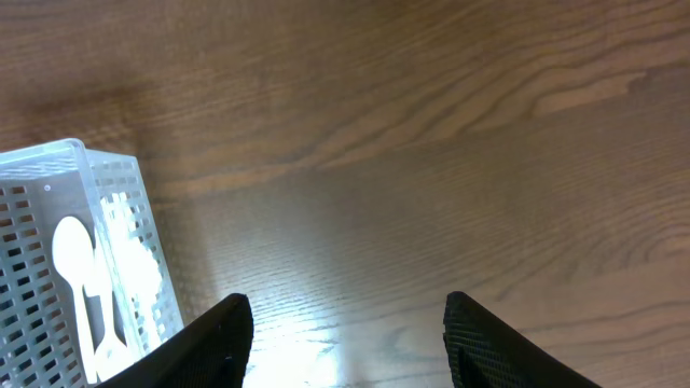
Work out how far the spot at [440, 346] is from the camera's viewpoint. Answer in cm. 36.7 cm
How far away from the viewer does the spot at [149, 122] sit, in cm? 33.9 cm
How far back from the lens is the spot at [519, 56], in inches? 13.6 in
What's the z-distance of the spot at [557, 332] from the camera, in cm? 37.0 cm
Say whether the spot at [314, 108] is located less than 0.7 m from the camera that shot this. yes
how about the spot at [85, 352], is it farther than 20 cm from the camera yes
